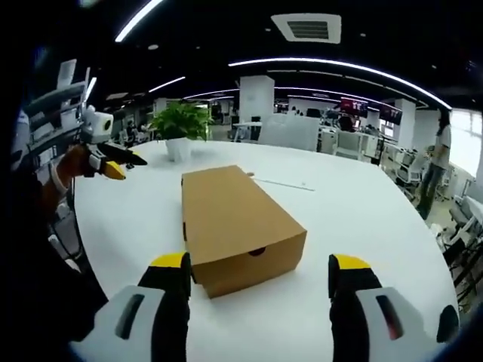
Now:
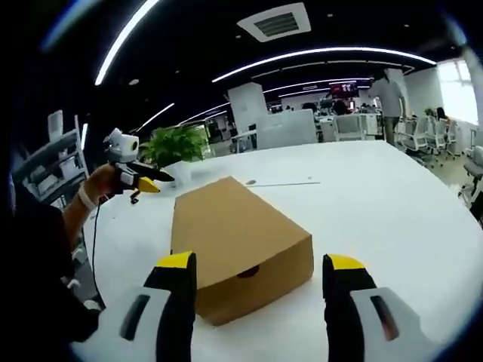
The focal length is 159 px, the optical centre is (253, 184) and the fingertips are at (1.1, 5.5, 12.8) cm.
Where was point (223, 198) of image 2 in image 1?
[228, 184]
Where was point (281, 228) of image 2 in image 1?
[280, 221]
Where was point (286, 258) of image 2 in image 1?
[282, 246]
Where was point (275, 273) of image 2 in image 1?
[271, 257]
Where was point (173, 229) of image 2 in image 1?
[182, 203]
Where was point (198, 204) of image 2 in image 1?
[206, 185]
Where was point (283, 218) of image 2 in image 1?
[283, 212]
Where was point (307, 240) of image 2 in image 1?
[302, 235]
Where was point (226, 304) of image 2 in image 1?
[222, 279]
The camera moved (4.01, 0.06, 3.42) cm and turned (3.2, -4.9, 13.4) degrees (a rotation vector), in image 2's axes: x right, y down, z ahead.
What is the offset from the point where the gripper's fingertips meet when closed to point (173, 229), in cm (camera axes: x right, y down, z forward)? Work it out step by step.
Same point in image 1: (182, 203)
Lens distortion: too large to triangulate
Estimated depth ≈ 22.3 cm
Right of the camera ≈ -12.7 cm
Down from the camera ≈ 7.2 cm
From the fingertips = (right, down, depth) − fingertips = (-12.7, 7.2, 22.3) − (1.1, 5.5, 12.8) = (-13.8, 1.7, 9.5) cm
Between the fingers? no
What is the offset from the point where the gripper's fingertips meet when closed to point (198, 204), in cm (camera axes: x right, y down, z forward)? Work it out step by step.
Same point in image 1: (206, 185)
Lens distortion: small
With the camera's turn undone = (206, 185) rotated by (-3.2, 4.9, -13.4) degrees = (223, 203)
Disparity in x = 223 − 198 = 25 px
Pixels from centre = 223 − 253 = -30 px
Depth = (focal length × move right − pixels from centre × move ahead) / disparity = (159 × 4.01 − (-30) × 3.42) / 25 = (637.59 − (-102.6)) / 25 = 740.19 / 25 = 29.6 cm
Right of the camera ≈ -10.9 cm
Down from the camera ≈ 4.0 cm
From the fingertips = (right, down, depth) − fingertips = (-10.9, 4.0, 29.6) − (1.1, 5.5, 12.8) = (-12.0, -1.5, 16.8) cm
Between the fingers? no
